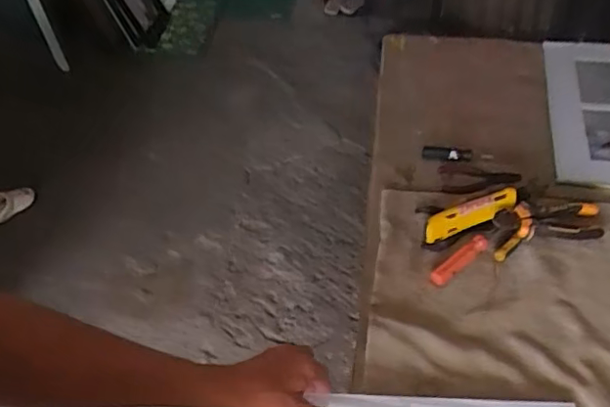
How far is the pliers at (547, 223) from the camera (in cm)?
70.1
